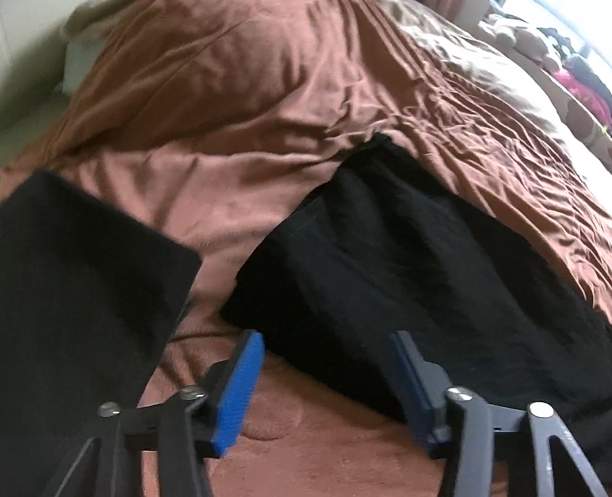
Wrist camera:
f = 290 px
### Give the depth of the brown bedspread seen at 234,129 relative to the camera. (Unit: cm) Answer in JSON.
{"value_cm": 28.6}

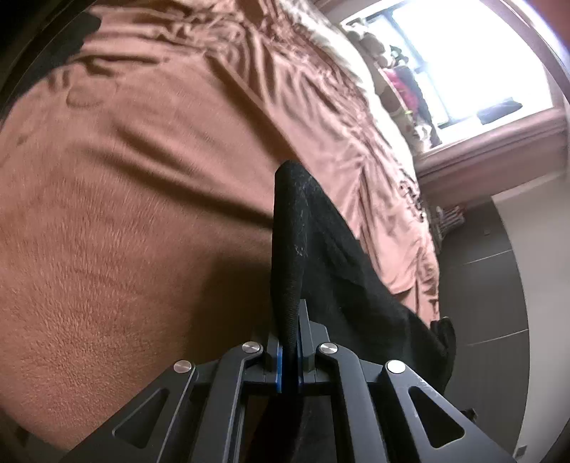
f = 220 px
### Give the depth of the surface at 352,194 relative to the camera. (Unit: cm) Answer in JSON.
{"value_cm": 37.9}

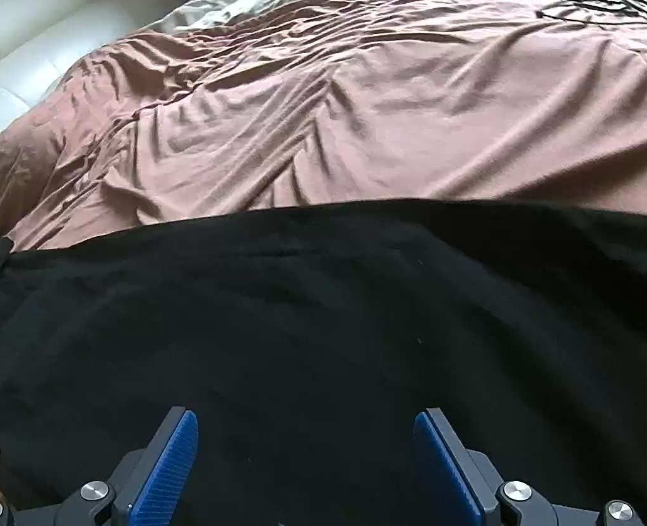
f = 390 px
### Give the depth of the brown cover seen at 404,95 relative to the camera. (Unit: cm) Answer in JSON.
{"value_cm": 39.0}

